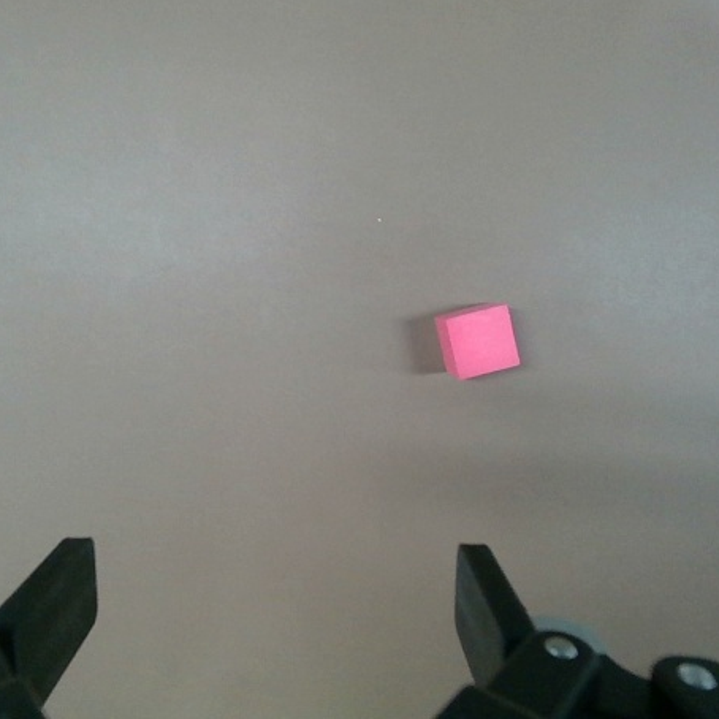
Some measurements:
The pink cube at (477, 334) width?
That'd be about 66 millimetres.
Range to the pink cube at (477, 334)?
Roughly 575 millimetres.
